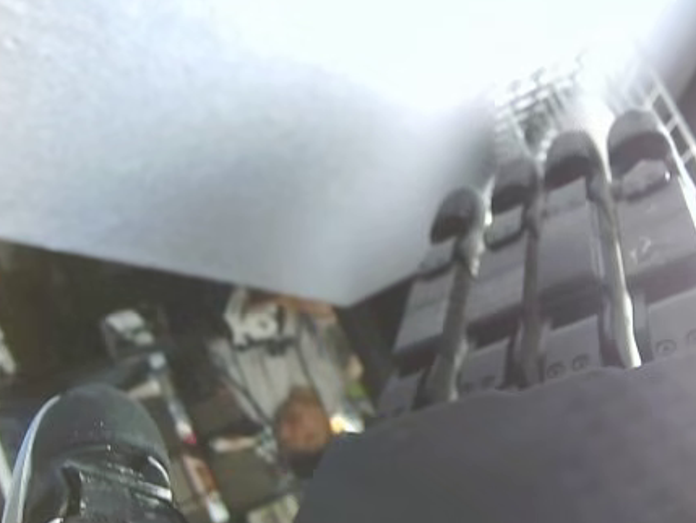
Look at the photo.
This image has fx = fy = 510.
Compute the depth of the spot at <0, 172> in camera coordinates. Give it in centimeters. 31.0 centimeters.
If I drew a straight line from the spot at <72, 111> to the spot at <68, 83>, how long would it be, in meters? 0.021 meters.
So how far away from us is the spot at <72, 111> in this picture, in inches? 11.2 inches.
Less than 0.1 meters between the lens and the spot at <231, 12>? No.
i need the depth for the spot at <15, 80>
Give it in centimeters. 25.5 centimeters.
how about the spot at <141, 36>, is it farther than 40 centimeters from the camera No.
